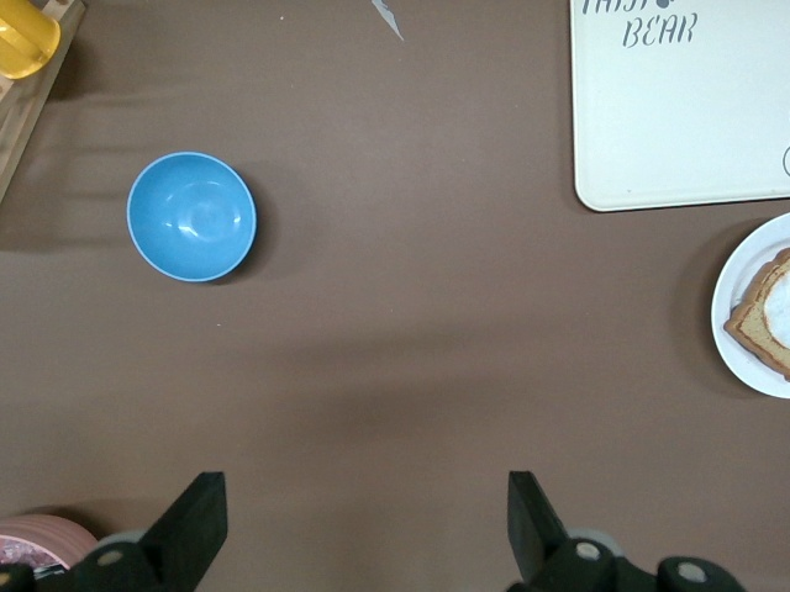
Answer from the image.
Q: How wide must the gripper open to fit around the bowl @ [190, 210]? Use inches. Reply in plain English.
A: Probably around 5.1 inches.
